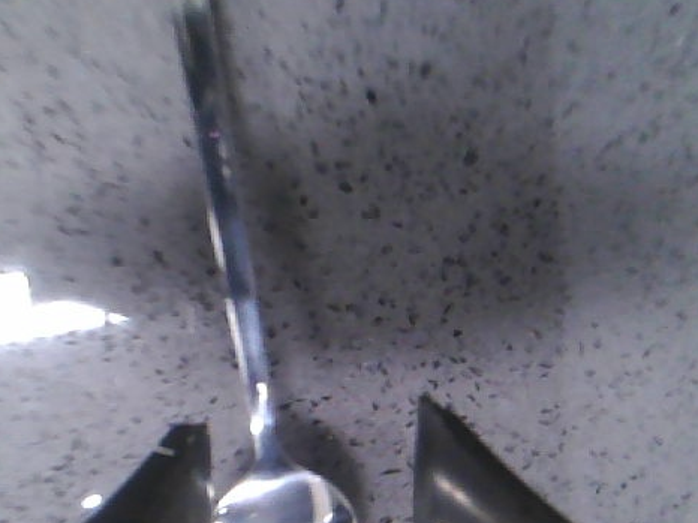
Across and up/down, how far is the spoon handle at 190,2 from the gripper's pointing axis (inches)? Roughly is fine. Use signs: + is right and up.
[-1, 3]

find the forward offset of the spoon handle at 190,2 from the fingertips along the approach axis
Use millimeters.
65

